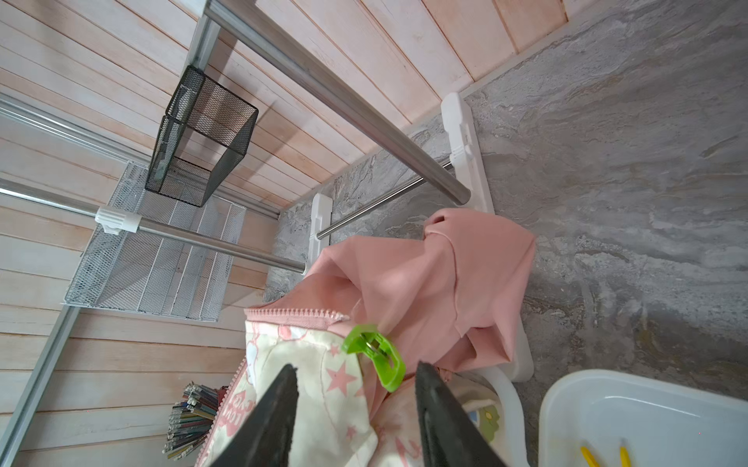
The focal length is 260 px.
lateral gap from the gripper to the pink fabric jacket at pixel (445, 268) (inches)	2.3 to the right
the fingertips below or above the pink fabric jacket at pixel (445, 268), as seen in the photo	below
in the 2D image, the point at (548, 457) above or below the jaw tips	below
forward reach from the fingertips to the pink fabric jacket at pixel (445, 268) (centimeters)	8.7
